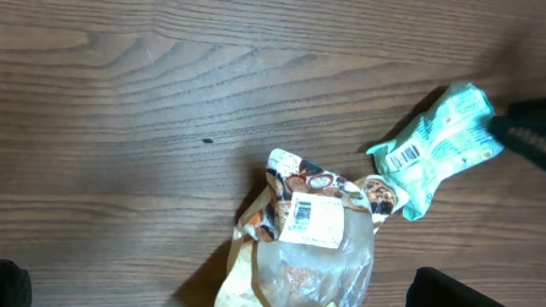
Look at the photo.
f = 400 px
[INFO] gripper advance to level with the teal packet (m): 0.234
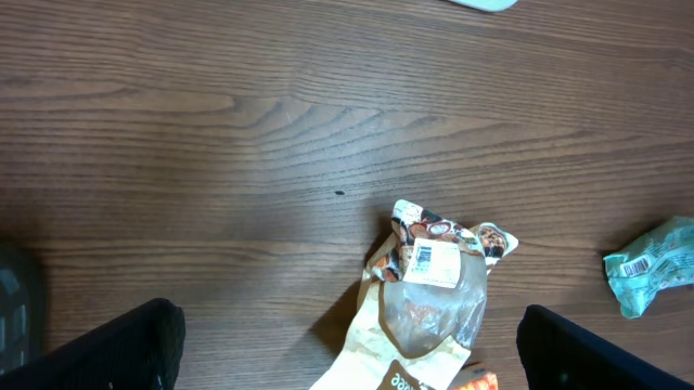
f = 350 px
[INFO] gripper advance to level with the teal packet (m): 0.234
